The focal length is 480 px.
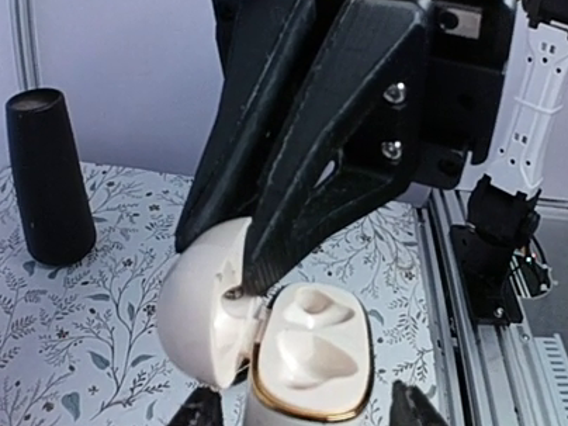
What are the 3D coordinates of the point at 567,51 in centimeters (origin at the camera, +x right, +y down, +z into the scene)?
(28.6, -15.8, 40.5)

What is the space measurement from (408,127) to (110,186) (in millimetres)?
683

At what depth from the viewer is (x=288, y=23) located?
0.400 feet

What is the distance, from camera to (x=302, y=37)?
0.125 m

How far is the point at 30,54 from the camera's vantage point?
73.8 cm

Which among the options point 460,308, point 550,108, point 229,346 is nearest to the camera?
point 229,346

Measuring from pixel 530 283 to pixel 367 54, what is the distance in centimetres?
59.4

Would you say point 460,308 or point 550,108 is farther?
point 460,308

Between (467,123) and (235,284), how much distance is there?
0.097 metres

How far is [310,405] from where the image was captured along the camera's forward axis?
0.074 meters

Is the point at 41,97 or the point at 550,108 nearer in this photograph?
the point at 550,108

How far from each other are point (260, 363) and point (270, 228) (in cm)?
3.1

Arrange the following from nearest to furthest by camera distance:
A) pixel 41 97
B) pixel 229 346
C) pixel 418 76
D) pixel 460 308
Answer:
1. pixel 229 346
2. pixel 418 76
3. pixel 41 97
4. pixel 460 308

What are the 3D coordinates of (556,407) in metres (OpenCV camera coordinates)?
(0.285, 0.215, 0.430)

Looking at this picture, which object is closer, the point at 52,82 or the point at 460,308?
the point at 460,308

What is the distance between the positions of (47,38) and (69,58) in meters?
0.058

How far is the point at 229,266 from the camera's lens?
0.301 feet

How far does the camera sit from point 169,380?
0.455 metres

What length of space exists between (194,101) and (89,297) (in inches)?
14.68

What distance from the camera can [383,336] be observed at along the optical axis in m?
0.521

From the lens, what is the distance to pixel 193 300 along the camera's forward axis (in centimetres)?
8.2

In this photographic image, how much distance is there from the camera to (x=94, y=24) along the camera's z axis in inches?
27.92

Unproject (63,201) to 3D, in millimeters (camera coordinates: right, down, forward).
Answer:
(-264, -9, 536)
